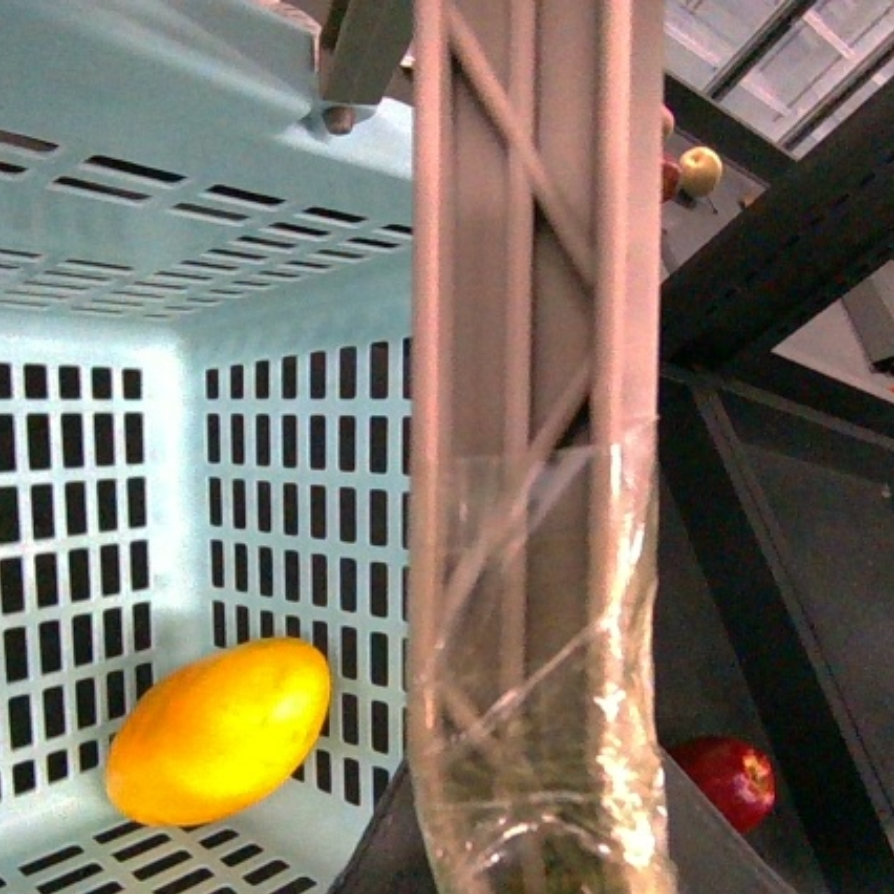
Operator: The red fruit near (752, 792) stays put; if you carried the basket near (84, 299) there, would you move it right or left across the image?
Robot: Right.
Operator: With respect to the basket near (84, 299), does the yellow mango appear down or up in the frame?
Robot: Down.
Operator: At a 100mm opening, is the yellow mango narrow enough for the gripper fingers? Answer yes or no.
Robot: Yes.
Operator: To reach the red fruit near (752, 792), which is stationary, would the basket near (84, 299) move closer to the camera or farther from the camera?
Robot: Farther.
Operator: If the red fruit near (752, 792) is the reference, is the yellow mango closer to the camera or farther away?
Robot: Closer.
